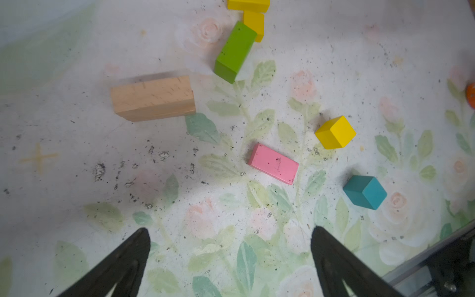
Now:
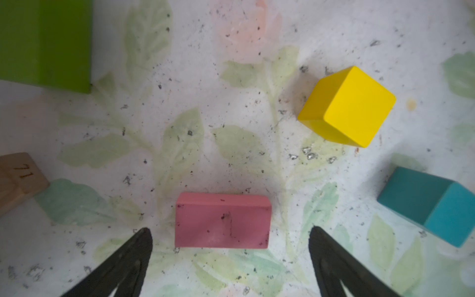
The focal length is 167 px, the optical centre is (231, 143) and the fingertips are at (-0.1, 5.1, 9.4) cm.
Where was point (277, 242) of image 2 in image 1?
[292, 191]
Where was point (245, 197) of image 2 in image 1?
[286, 157]
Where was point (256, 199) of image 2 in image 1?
[291, 159]
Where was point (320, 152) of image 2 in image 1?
[321, 153]
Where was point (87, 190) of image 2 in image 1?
[212, 124]
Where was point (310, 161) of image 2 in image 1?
[316, 155]
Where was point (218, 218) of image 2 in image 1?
[274, 158]
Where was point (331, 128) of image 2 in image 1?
[332, 135]
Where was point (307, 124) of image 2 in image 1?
[318, 137]
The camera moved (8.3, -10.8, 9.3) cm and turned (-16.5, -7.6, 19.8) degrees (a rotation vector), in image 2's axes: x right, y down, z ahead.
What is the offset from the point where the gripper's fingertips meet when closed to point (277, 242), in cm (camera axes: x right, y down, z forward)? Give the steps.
In image 1: (292, 191)
Lens distortion: small
Without the rotation = (292, 191) rotated by (16.5, 7.6, -19.8) degrees = (322, 116)
Parallax in y = 116 - 242 = -126 px
Pixels from centre = 116 - 143 = -27 px
Depth = (focal length · move down - pixels from centre · move ahead) / parallax = (167 · (-10.8) - (-27) · 9.3) / (-126) = (-1803.6 - (-251.1)) / (-126) = -1552.5 / (-126) = 12.3 cm
Right of the camera ≈ 3.4 cm
Down from the camera ≈ 6.8 cm
Offset = (right, down, depth) - fingertips = (3.4, 6.8, 12.3) - (-0.1, 5.1, 9.4) = (3.5, 1.7, 2.9) cm
Between the fingers? no
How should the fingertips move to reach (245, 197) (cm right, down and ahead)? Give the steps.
In image 1: (286, 157)
Lens distortion: small
Without the rotation = (286, 157) rotated by (16.5, 7.6, -19.8) degrees = (307, 83)
Parallax in y = 83 - 197 = -114 px
Pixels from centre = 83 - 143 = -60 px
Depth = (focal length · move down - pixels from centre · move ahead) / parallax = (167 · (-10.8) - (-60) · 9.3) / (-114) = (-1803.6 - (-558)) / (-114) = -1245.6 / (-114) = 10.9 cm
Right of the camera ≈ 0.9 cm
Down from the camera ≈ 3.3 cm
Offset = (right, down, depth) - fingertips = (0.9, 3.3, 10.9) - (-0.1, 5.1, 9.4) = (1.0, -1.8, 1.5) cm
Between the fingers? no
